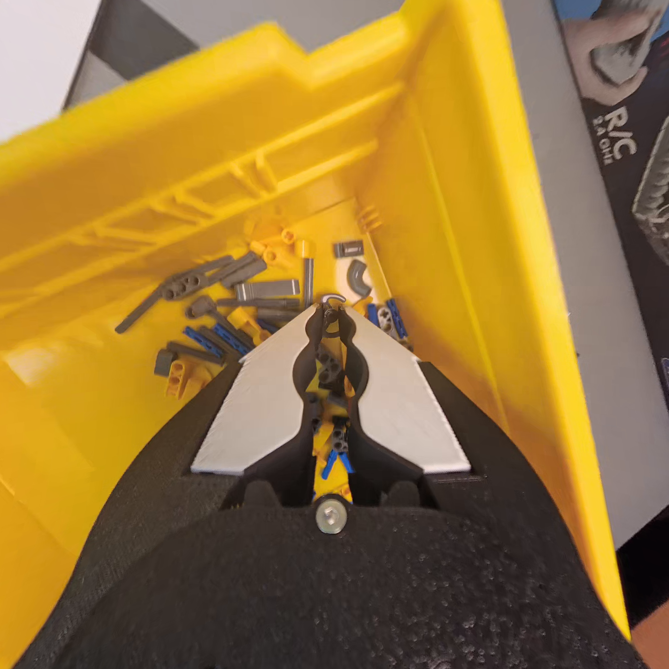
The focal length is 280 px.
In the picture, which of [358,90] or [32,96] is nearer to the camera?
[358,90]

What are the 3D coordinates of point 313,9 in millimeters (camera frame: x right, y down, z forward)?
(-10, -149, 128)

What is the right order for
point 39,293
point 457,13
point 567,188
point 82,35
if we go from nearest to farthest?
point 457,13, point 39,293, point 82,35, point 567,188

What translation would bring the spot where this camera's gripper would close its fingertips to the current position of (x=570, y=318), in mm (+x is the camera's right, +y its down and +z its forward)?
(144, 5, 18)

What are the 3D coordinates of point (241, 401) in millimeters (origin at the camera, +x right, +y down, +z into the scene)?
(-26, 19, 80)

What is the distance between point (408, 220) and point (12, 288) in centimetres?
13.3

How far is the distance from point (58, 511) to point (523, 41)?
0.37 m

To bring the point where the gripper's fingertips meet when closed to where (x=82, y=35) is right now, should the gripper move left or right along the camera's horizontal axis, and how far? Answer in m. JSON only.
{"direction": "left", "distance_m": 0.110}

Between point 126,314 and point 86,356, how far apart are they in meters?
0.03

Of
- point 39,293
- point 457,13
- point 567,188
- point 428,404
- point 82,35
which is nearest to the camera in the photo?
point 457,13

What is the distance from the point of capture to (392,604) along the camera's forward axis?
0.04 metres

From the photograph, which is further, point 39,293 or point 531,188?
point 39,293

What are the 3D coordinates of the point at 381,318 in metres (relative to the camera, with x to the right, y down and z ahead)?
(0.026, -0.009, 0.156)

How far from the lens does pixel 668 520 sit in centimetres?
21.0

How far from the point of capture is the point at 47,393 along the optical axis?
0.526ft

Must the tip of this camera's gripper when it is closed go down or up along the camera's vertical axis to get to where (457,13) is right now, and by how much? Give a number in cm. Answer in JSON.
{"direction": "up", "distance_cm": 4.0}

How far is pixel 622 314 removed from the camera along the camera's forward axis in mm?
171

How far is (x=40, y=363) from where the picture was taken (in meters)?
0.16

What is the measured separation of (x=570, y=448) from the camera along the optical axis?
6.9 centimetres

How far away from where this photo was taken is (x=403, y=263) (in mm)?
123

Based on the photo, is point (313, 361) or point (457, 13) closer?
point (457, 13)

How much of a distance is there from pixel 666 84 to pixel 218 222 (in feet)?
0.59

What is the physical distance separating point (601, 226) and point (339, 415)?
0.18 metres

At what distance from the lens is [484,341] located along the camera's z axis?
8.7 cm

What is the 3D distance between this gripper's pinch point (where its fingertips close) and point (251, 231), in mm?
56

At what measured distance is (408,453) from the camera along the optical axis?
0.219 feet

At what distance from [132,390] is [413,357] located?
160mm
